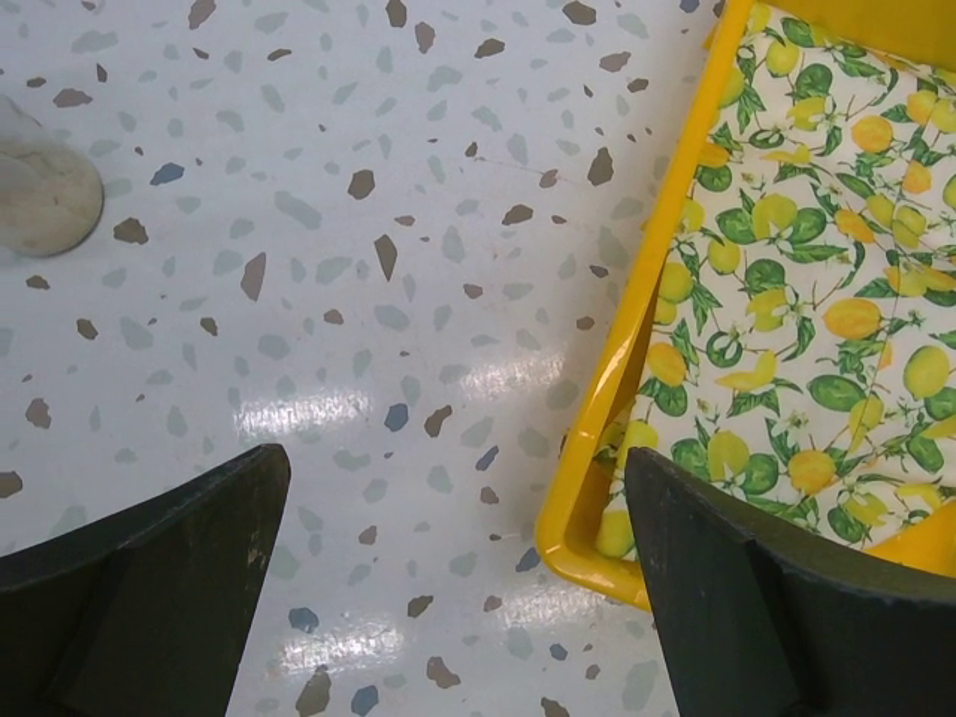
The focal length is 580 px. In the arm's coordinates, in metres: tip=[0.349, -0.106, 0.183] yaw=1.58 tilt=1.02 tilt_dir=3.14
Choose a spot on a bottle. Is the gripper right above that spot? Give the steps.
Bottle: at (51, 187)
Going straight down, the gripper lands at: (458, 463)
Gap right in the picture ≈ -0.208 m
Gap up in the picture ≈ 0.136 m
Picture right, in the arm's axes = (cos(yaw), sin(yaw)) = (cos(1.58), sin(1.58)) = (-0.009, 1.000)
Picture up, in the arm's axes = (-sin(yaw), cos(yaw)) = (-1.000, -0.009)
Move = gap right · picture right + gap up · picture up = -0.208 · (-0.009, 1.000) + 0.136 · (-1.000, -0.009) = (-0.134, -0.209) m
Goal = tip + move = (0.349, -0.106) + (-0.134, -0.209) = (0.215, -0.315) m
Length of the move = √((-0.134)² + (-0.209)²) = 0.248 m
Lined up (within 0.02 m)? 0.248 ≥ 0.02, so no
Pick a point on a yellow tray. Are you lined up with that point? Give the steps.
Yellow tray: at (914, 29)
Going straight down, the gripper lands at: (458, 463)
Gap right in the picture ≈ 0.263 m
Gap up in the picture ≈ 0.250 m
Picture right, in the arm's axes = (cos(yaw), sin(yaw)) = (cos(1.58), sin(1.58)) = (-0.009, 1.000)
Picture up, in the arm's axes = (-sin(yaw), cos(yaw)) = (-1.000, -0.009)
Move = gap right · picture right + gap up · picture up = 0.263 · (-0.009, 1.000) + 0.250 · (-1.000, -0.009) = (-0.252, 0.261) m
Goal = tip + move = (0.349, -0.106) + (-0.252, 0.261) = (0.097, 0.155) m
Length of the move = √((-0.252)² + 0.261²) = 0.363 m
Lined up (within 0.02 m)? 0.363 ≥ 0.02, so no
